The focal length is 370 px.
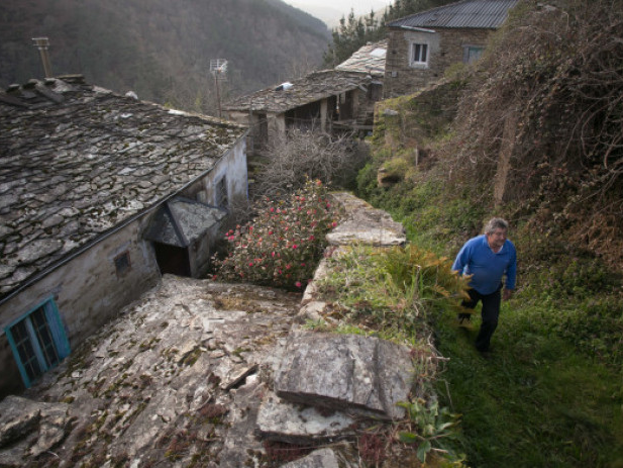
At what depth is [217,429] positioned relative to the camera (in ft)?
9.53

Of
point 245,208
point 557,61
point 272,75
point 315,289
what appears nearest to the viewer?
point 315,289

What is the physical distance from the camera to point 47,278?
5441mm

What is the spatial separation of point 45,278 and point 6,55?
3820 centimetres

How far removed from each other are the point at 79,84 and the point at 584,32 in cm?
1181

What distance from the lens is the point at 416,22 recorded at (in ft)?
53.3

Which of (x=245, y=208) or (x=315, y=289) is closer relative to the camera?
(x=315, y=289)

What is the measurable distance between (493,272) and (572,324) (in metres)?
1.41

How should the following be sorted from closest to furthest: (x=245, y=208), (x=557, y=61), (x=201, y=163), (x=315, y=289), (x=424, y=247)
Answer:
(x=315, y=289)
(x=557, y=61)
(x=424, y=247)
(x=201, y=163)
(x=245, y=208)

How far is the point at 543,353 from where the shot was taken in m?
4.26

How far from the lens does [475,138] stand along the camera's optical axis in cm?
710

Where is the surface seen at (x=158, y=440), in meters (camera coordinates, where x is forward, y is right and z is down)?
(3.03, -1.25, 1.68)

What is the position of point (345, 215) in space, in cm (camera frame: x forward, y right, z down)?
(666, 60, -32)

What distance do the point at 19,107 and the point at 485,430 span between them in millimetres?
11029

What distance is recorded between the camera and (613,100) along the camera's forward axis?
478 centimetres

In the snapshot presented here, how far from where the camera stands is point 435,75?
16437 mm

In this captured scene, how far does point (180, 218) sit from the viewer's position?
7741 millimetres

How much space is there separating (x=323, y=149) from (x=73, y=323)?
348 inches

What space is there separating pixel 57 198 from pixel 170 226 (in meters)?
2.00

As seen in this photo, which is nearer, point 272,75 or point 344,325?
point 344,325

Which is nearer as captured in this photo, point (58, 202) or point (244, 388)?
point (244, 388)

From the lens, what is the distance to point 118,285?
6959 millimetres

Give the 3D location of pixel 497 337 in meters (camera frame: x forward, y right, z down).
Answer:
(4.54, 2.22, 1.23)
